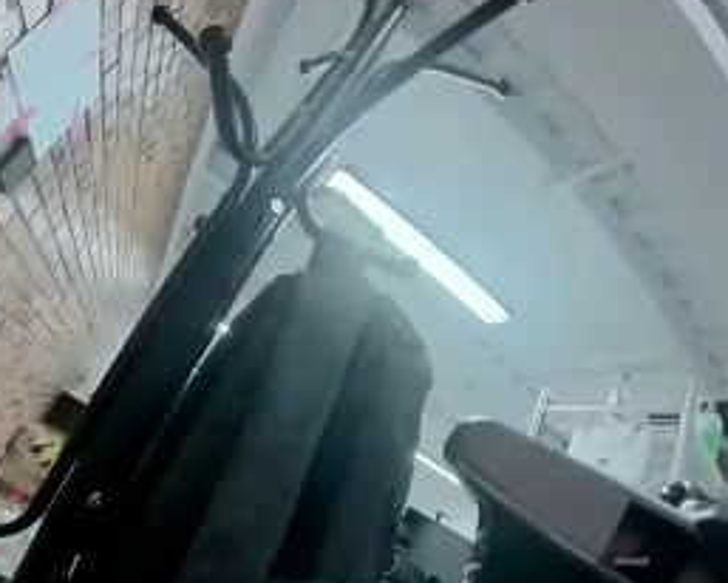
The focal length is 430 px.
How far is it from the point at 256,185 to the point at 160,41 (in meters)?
0.847

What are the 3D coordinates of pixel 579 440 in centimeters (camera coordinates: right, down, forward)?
(79.0, 49.2, 147.3)

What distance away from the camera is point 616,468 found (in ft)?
4.213

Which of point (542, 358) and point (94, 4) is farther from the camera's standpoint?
point (542, 358)

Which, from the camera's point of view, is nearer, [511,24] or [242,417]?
[242,417]

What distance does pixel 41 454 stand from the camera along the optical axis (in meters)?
1.461

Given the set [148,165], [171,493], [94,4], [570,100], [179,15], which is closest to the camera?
[171,493]

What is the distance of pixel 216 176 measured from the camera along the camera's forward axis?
2.469 m

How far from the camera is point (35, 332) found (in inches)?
44.71

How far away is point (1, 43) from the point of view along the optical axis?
15.92 inches

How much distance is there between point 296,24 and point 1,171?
1.563m

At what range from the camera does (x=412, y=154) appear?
2.162m

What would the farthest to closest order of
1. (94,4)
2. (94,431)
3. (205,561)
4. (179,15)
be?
(179,15) > (94,4) > (94,431) > (205,561)

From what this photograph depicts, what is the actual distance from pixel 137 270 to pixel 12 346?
131.7 cm

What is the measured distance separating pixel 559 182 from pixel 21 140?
185.8 cm

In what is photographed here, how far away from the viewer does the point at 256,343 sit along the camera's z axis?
0.602 feet

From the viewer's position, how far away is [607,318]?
2473mm

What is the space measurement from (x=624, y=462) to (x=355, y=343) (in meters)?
1.474

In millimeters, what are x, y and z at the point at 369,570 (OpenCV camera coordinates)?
(8, 109, 149)

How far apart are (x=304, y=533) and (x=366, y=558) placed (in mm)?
29

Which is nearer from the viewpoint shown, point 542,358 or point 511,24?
point 511,24

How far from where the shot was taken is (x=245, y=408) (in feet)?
0.543

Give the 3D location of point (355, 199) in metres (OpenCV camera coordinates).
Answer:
(-0.031, -0.411, 1.965)
